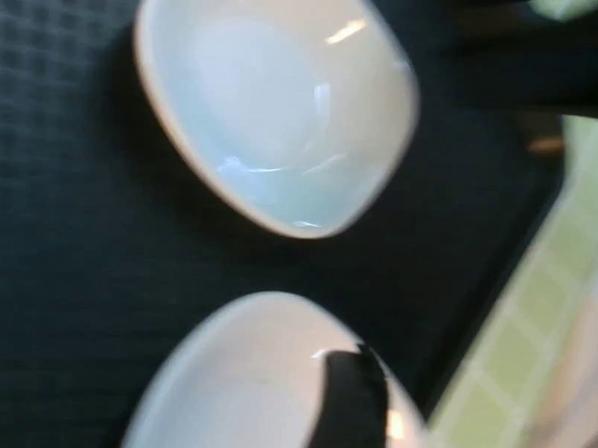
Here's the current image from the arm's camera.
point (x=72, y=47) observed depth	24.7 cm
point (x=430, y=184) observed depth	35.0 cm
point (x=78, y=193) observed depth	24.0 cm
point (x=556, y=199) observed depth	41.2 cm
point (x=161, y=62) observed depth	25.5 cm
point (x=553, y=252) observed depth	40.4 cm
